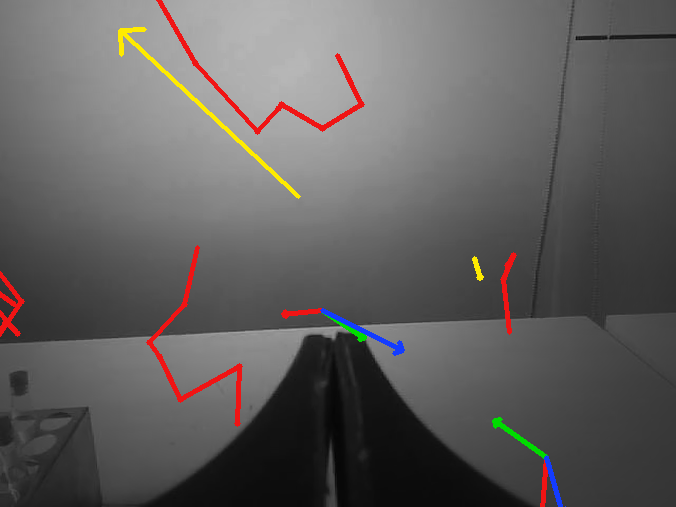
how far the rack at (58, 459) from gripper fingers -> It's 318 millimeters.
